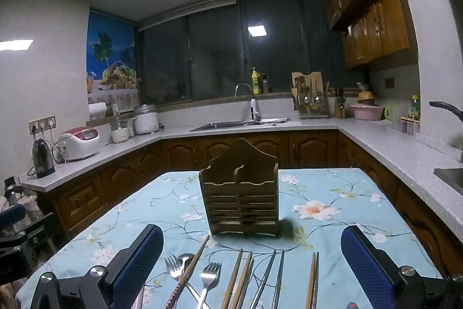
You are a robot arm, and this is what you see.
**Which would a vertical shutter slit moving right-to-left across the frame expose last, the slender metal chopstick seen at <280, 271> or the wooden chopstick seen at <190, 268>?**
The wooden chopstick

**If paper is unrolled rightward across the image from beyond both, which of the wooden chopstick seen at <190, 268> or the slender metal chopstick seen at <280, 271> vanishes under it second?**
The slender metal chopstick

